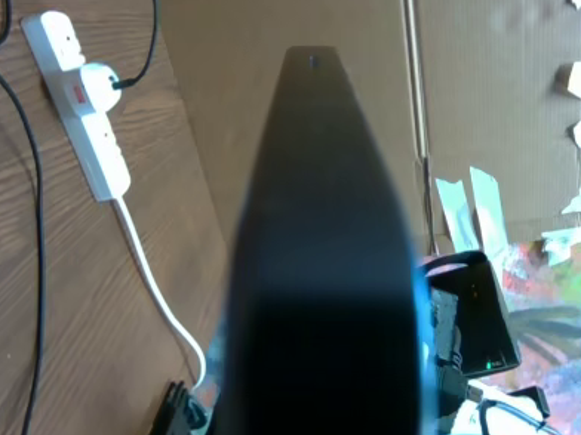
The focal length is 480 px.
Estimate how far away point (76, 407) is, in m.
0.48
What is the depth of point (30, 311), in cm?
44.1
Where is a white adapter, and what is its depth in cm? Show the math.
Pixel: (80, 82)
Opposite edges: (60, 113), (114, 90)
Apparent size = sqrt((114 - 60)^2 + (113 - 90)^2) = 59 px
Real size: about 6.4 cm
Depth = focal length * real size / apparent size = 480 * 6.4 / 59 = 52.1 cm
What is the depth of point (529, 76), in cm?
88.8
